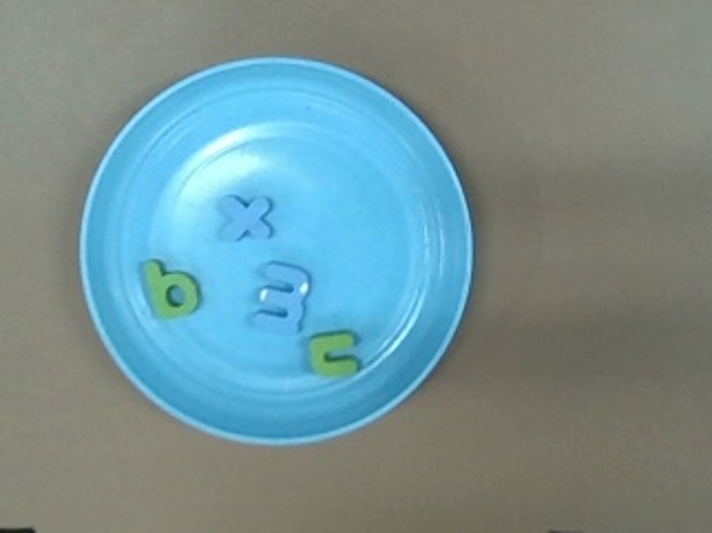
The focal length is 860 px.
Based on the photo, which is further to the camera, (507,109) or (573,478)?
(573,478)

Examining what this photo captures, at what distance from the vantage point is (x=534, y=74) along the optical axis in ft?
1.495

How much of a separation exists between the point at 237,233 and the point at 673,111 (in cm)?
24.3

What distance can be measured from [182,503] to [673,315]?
0.973 feet

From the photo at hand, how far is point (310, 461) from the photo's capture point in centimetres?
48.7

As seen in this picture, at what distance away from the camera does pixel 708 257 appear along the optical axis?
47.7 cm

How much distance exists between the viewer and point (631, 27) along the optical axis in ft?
1.490

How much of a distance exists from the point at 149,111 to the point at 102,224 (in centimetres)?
6.4

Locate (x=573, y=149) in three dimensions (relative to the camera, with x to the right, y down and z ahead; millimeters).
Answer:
(117, -63, 463)

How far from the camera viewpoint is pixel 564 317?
0.478 metres

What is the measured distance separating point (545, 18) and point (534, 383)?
19.9 centimetres

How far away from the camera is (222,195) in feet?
1.487

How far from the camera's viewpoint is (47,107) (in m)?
0.447

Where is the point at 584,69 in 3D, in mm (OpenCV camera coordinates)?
(122, -105, 456)

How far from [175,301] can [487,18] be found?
0.224 m

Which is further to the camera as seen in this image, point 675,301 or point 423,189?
point 675,301

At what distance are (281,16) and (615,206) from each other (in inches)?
8.14

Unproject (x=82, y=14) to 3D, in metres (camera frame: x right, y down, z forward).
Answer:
(-0.142, -0.131, 0.440)

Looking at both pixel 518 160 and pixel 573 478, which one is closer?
pixel 518 160

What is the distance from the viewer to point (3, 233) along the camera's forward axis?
1.500ft

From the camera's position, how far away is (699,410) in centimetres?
49.1
